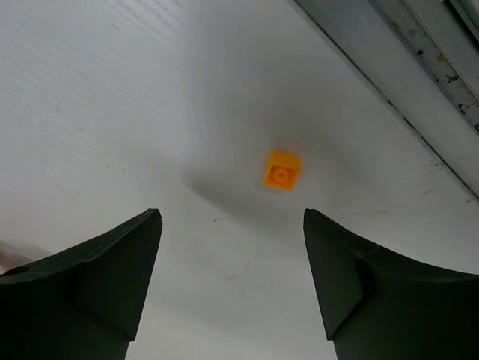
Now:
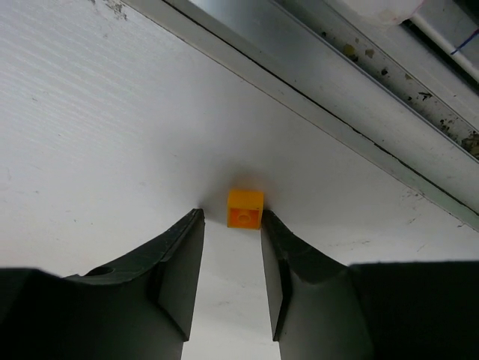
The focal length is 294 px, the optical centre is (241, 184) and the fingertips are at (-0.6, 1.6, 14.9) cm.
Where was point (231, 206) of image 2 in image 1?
[272, 163]
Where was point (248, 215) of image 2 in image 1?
[286, 174]
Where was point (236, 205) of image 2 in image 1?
[277, 163]
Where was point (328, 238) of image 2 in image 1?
[348, 206]
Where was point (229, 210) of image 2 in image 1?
[269, 167]
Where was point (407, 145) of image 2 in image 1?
[430, 121]
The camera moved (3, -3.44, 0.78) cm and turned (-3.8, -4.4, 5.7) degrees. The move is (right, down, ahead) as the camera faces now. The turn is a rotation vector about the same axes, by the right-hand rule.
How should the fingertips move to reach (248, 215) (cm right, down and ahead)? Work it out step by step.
Same point in image 1: (286, 174)
Lens distortion: small
Corrected for the turn = (286, 174) rotated by (3.8, 4.4, -5.7) degrees = (307, 148)
Parallax in y = 148 − 215 = -67 px
Pixels from centre = 148 − 184 = -36 px
Depth = (focal length × move down − pixels from centre × move ahead) / parallax = (294 × (-3.44) − (-36) × 0.78) / (-67) = (-1011.36 − (-28.08)) / (-67) = -983.28 / (-67) = 14.7 cm
Right of the camera = (x − centre x) × depth / focal length = (248 − 241) × 14.7 / 294 = 0.3 cm
Down from the camera = (y − centre y) × depth / focal length = (215 − 184) × 14.7 / 294 = 1.6 cm
From the fingertips = (right, down, depth) − fingertips = (0.3, 1.6, 14.7) − (-0.6, 1.6, 14.9) = (0.9, 0.0, -0.2) cm
Between the fingers? yes
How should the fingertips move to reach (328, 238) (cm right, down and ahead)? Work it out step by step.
Same point in image 1: (348, 206)
Lens distortion: small
Corrected for the turn = (348, 206) rotated by (3.8, 4.4, -5.7) degrees = (375, 175)
Parallax in y = 175 − 238 = -63 px
Pixels from centre = 175 − 184 = -9 px
Depth = (focal length × move down − pixels from centre × move ahead) / parallax = (294 × (-3.44) − (-9) × 0.78) / (-63) = (-1011.36 − (-7.02)) / (-63) = -1004.34 / (-63) = 15.9 cm
Right of the camera = (x − centre x) × depth / focal length = (328 − 241) × 15.9 / 294 = 4.7 cm
Down from the camera = (y − centre y) × depth / focal length = (238 − 184) × 15.9 / 294 = 2.9 cm
From the fingertips = (right, down, depth) − fingertips = (4.7, 2.9, 15.9) − (-0.6, 1.6, 14.9) = (5.3, 1.3, 1.0) cm
Between the fingers? no
